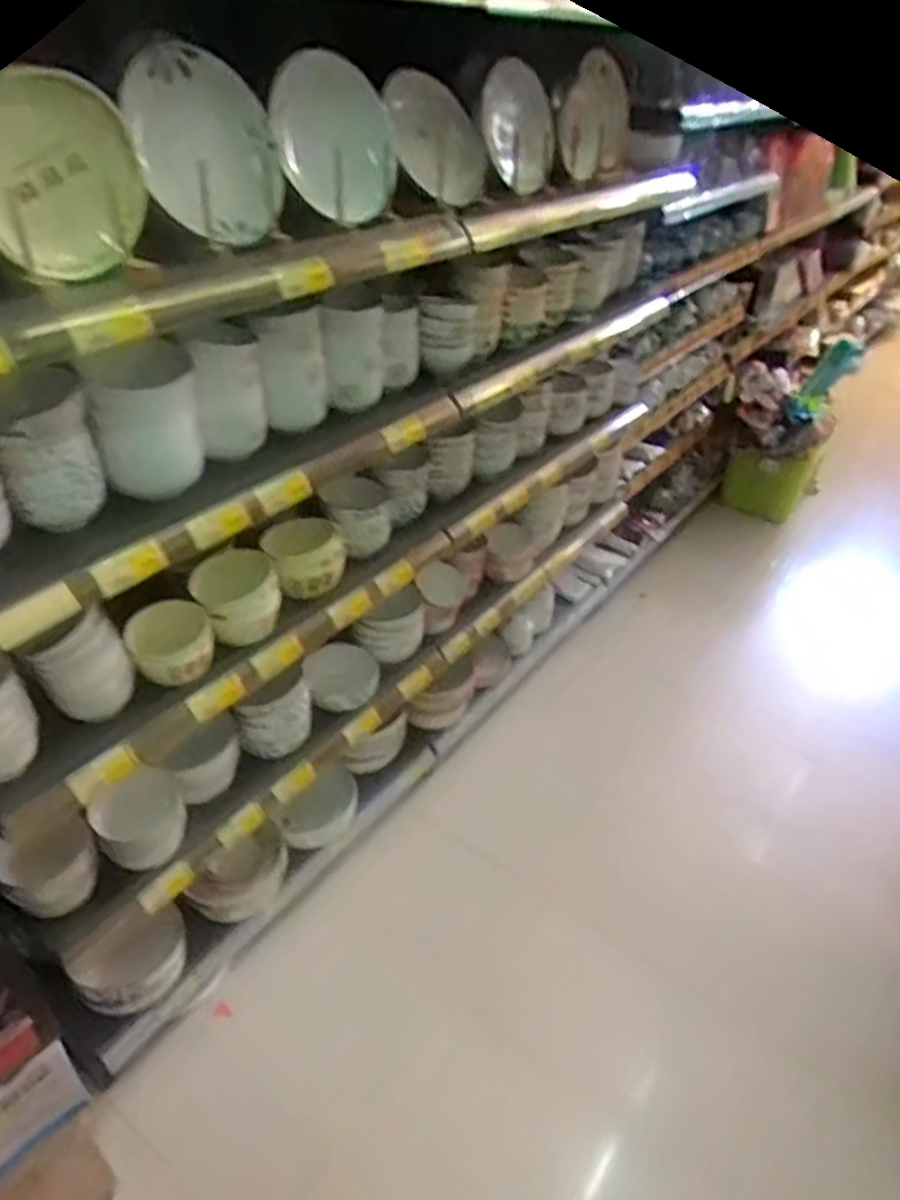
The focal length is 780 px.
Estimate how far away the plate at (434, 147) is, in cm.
117.5
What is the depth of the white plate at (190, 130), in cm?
90.5
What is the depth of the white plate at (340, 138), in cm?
101.3
